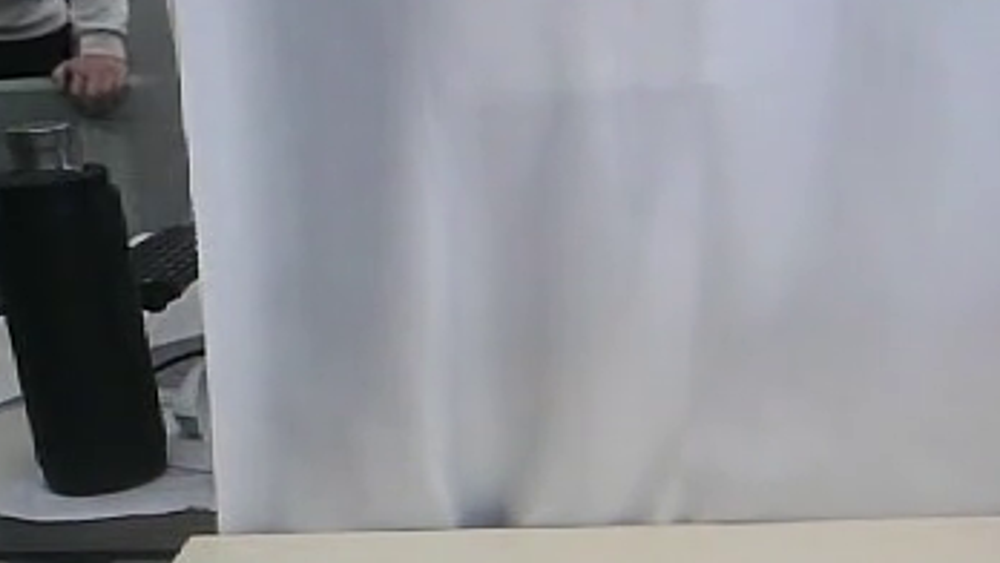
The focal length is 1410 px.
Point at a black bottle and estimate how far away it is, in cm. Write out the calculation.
Pixel: (58, 234)
Endpoints: (34, 127), (114, 489)
Size in the image = sqrt((114 - 34)^2 + (489 - 127)^2) = 371 px
Real size ≈ 20.2 cm
Depth = focal length * real size / size in the image = 1410 * 20.2 / 371 = 76.8 cm
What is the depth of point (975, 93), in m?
0.623
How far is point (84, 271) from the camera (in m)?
0.763
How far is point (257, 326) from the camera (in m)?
0.678
